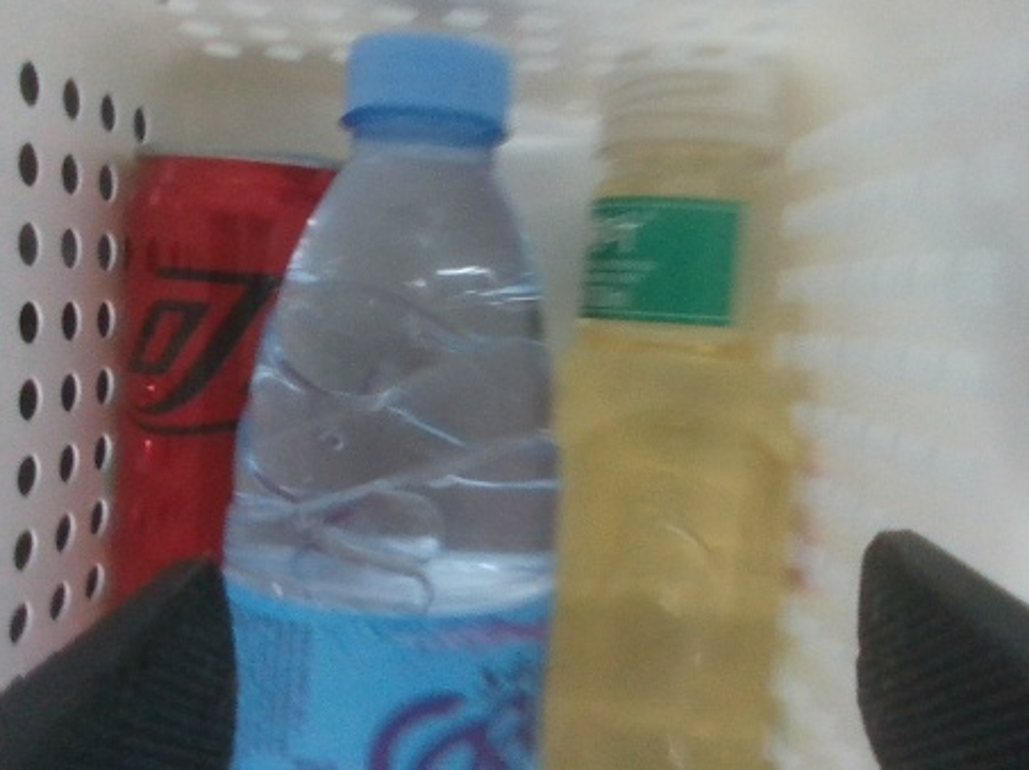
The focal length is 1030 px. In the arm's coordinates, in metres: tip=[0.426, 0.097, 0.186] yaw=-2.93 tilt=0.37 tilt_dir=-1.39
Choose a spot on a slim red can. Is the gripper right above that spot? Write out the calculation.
Slim red can: pixel (185, 362)
Going straight down, the gripper lands at: (536, 518)
Offset right in the image ≈ -0.082 m
Offset up in the image ≈ 0.034 m
Image right, in the arm's axes = (cos(yaw), sin(yaw)) = (cos(-2.93), sin(-2.93)) = (-0.978, -0.210)
Image up, in the arm's axes = (-sin(yaw), cos(yaw)) = (0.210, -0.978)
Move = offset right · image right + offset up · image up = -0.082 · (-0.978, -0.210) + 0.034 · (0.210, -0.978) = (0.087, -0.016) m
Goal = tip + move = (0.426, 0.097) + (0.087, -0.016) = (0.513, 0.081) m
Distance to move = √(0.087² + (-0.016)²) = 0.088 m
Lined up (within 0.02 m)? 0.088 ≥ 0.02, so no
